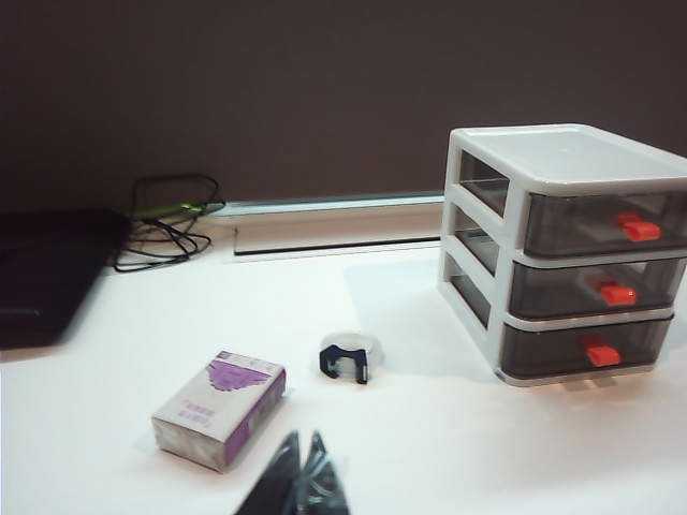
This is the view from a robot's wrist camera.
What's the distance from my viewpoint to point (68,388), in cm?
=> 36.5 cm
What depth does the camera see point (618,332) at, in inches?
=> 13.8 in
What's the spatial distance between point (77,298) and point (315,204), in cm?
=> 33.1 cm
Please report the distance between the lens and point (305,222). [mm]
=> 662 mm
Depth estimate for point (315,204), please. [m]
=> 0.689 m
